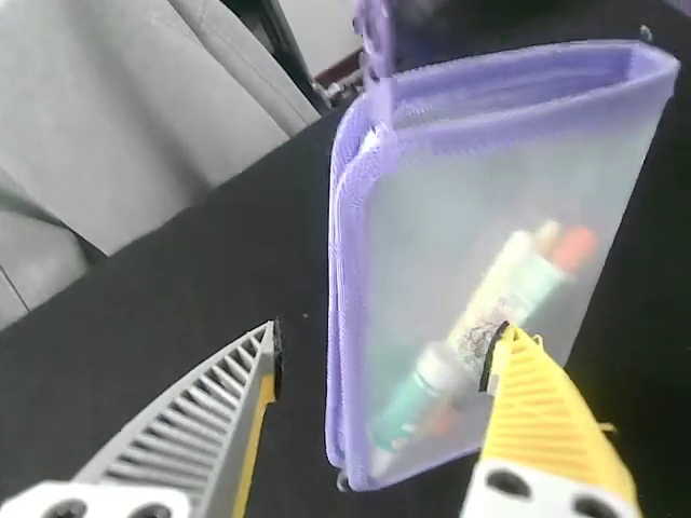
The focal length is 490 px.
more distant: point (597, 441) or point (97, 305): Point (97, 305).
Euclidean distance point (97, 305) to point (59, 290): 7.6 cm.
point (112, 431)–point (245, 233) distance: 19.1 cm.
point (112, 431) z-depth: 37.2 cm.
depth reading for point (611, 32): 44.2 cm.
